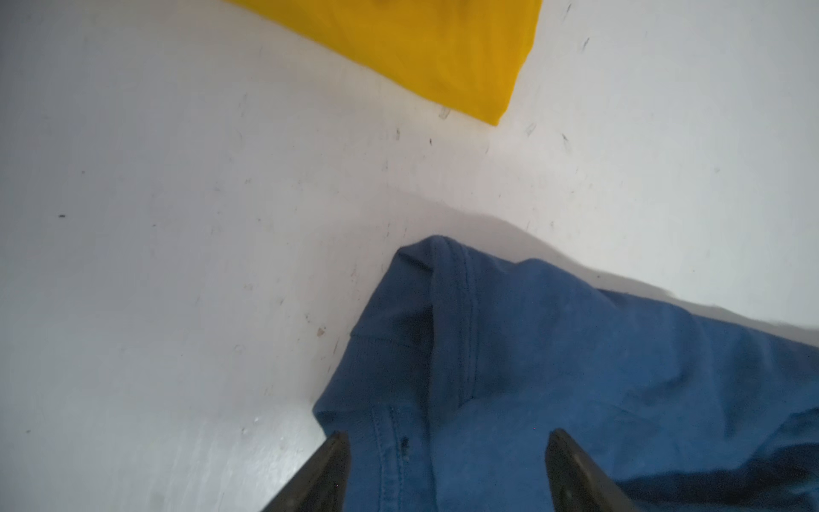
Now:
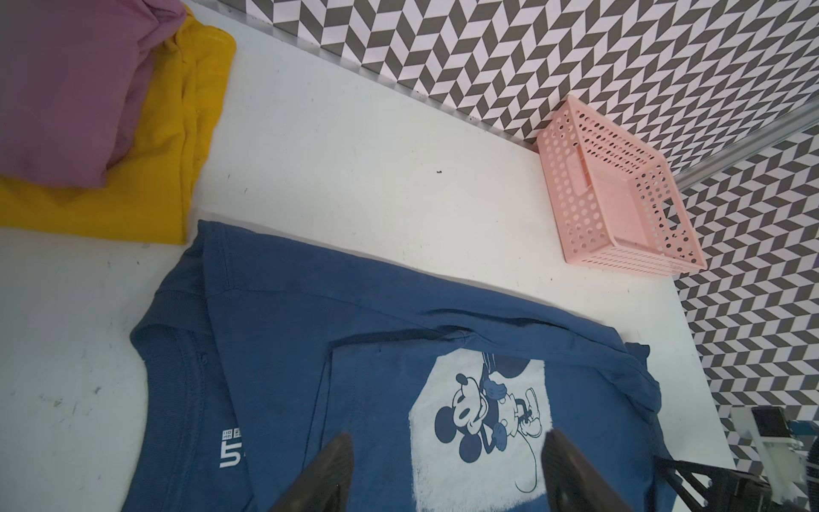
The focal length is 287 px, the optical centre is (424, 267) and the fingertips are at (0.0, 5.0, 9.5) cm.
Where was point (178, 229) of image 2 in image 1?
[495, 95]
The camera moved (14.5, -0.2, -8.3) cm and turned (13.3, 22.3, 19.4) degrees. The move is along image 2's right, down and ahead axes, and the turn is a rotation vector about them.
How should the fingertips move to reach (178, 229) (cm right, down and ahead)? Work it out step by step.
Match in image 1: (495, 95)
Lens distortion: small
Corrected for the turn = (495, 95) rotated by (-13.3, -22.3, -19.4) degrees = (336, 179)
Disparity in x = 336 − 178 = 158 px
Pixels from centre = 336 − 424 = -88 px
Depth = (focal length × move right − pixels from centre × move ahead) ÷ disparity = (287 × 14.5 − (-88) × (-8.3)) ÷ 158 = (4161.5 − 730.4) ÷ 158 = 3431.1 ÷ 158 = 21.7 cm
Right of the camera ≈ -18.7 cm
Down from the camera ≈ -2.7 cm
Offset = (right, down, depth) − fingertips = (-18.7, -2.7, 21.7) − (0.0, 5.0, 9.5) = (-18.7, -7.7, 12.2) cm
Is that point where the fingertips would close? no
